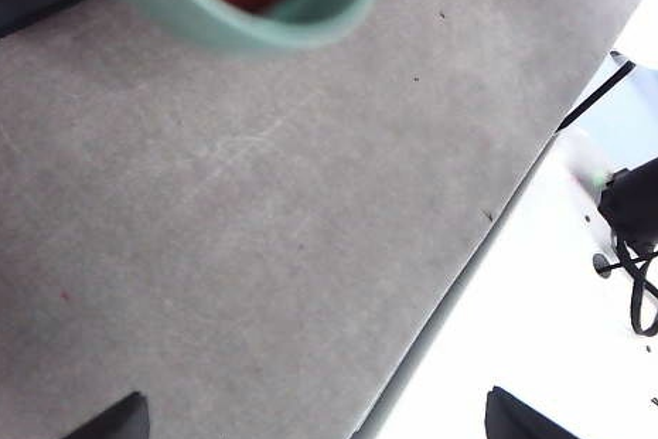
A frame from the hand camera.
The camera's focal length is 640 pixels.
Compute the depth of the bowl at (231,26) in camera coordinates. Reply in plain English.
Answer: The bowl at (231,26) sits about 238 mm away.
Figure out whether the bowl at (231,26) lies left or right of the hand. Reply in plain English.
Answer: Easy: left.
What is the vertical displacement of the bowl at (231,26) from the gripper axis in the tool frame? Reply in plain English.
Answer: That's 66 mm up, gripper frame.
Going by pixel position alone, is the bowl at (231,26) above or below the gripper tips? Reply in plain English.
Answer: The bowl at (231,26) appears above the gripper tips in the frame.
